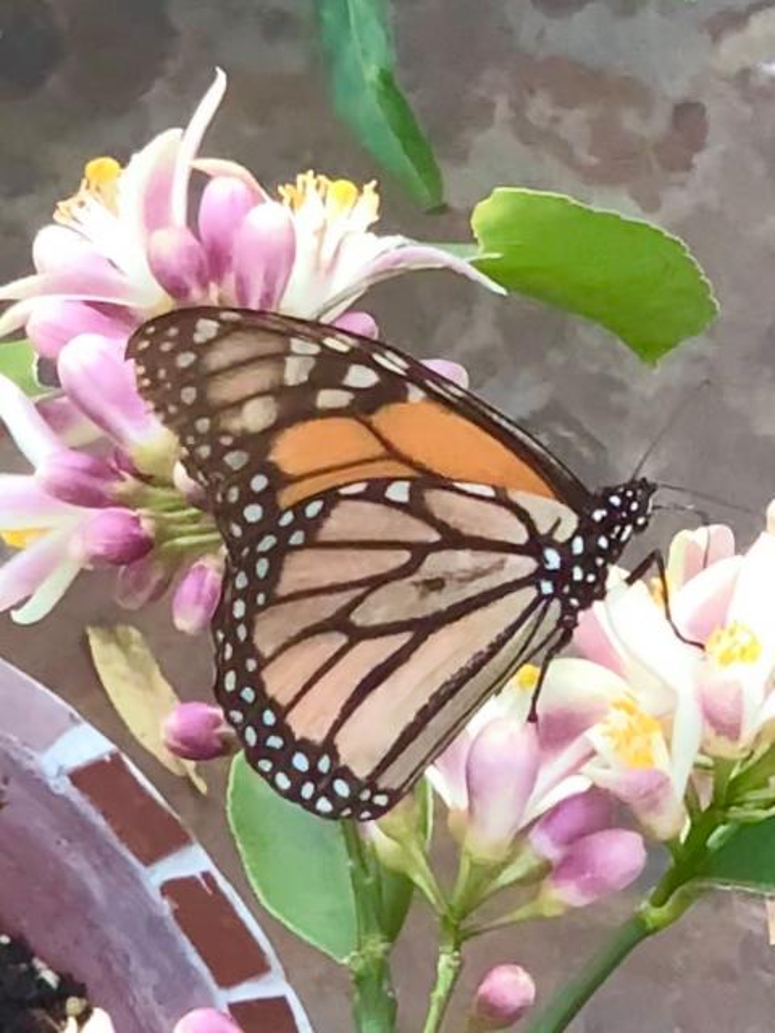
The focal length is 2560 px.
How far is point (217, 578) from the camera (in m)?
0.264
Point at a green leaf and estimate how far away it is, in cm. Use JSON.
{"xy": [594, 265], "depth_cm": 28.4}
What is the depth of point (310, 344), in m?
0.254
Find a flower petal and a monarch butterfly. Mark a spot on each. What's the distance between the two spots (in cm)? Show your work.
Flower petal: pixel (397, 265), depth ≈ 27.4 cm
Monarch butterfly: pixel (370, 546), depth ≈ 26.7 cm
Difference in the image plane ≈ 3.0 cm
Depth difference = 27.4 - 26.7 = 0.7 cm
Distance = √(difference in the image plane² + depth difference²) = √(3.0² + 0.7²) = 3.1 cm
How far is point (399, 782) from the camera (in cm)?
26.1
